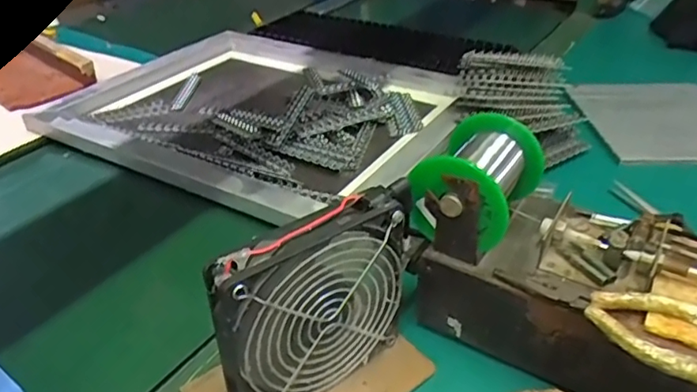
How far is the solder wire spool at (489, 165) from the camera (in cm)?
38.3
